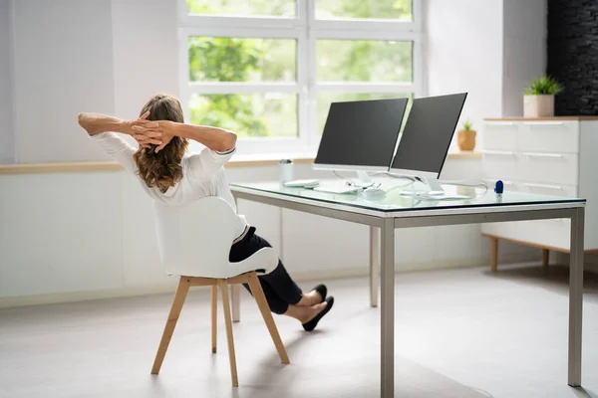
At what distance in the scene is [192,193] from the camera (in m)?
3.08

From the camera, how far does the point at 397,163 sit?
11.7 ft

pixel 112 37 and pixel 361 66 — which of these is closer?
pixel 112 37

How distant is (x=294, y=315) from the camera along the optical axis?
386 cm

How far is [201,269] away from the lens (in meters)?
3.12

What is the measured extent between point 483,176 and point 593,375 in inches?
96.1

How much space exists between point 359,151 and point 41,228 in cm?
197

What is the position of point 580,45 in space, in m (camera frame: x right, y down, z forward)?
(1.90, -1.04, 5.45)

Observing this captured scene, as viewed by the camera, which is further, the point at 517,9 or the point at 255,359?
the point at 517,9

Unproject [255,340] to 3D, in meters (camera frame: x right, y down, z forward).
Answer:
(-0.20, 0.66, 3.77)

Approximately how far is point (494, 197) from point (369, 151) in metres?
0.81

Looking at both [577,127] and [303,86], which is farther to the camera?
[303,86]

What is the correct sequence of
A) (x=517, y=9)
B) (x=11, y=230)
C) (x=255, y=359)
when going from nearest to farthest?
(x=255, y=359) < (x=11, y=230) < (x=517, y=9)

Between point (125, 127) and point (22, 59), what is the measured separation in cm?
204

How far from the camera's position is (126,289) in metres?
4.86

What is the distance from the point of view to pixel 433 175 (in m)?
3.23

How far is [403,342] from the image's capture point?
3.71 meters

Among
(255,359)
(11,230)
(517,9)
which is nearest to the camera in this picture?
(255,359)

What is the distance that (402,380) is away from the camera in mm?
3162

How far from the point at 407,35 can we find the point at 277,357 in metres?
3.51

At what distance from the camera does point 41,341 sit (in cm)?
386

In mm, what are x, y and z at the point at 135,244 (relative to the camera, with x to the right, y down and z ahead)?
(-990, 274, 4859)

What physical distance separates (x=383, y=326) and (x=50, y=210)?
2.58 meters
